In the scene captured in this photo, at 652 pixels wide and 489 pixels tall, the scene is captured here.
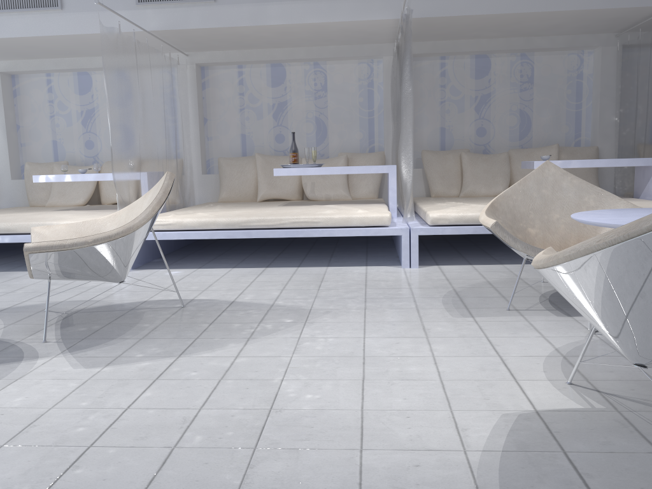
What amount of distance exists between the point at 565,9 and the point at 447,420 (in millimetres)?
4293

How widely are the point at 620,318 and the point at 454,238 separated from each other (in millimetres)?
4266

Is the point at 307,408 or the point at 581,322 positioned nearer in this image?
the point at 307,408

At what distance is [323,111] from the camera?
20.4 feet

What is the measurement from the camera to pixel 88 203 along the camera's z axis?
635 centimetres

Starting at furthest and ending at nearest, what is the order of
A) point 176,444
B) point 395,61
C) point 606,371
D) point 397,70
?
point 395,61
point 397,70
point 606,371
point 176,444

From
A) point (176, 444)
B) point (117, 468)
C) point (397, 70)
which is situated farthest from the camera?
point (397, 70)

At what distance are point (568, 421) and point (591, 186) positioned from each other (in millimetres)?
2002

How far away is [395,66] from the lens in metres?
5.49

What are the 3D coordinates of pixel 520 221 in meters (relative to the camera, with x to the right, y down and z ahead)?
(1.12, -0.13, 3.25)

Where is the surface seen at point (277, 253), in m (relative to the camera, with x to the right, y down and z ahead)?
(-0.43, 0.08, 5.05)

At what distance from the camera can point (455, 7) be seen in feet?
15.8

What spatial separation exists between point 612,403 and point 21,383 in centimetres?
205

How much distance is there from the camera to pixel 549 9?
4768mm

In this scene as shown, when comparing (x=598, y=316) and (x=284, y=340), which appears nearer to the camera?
(x=598, y=316)

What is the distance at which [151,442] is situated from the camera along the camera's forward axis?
1609 millimetres

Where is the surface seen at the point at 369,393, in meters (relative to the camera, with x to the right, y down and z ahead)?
(0.15, 0.50, 1.91)

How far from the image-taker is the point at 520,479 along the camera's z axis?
137cm

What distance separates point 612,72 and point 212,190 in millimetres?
4349

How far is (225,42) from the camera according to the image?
5.60 m

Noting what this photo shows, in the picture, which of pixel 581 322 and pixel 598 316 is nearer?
pixel 598 316

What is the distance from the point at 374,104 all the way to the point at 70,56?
3.32 meters

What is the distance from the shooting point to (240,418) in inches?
68.8
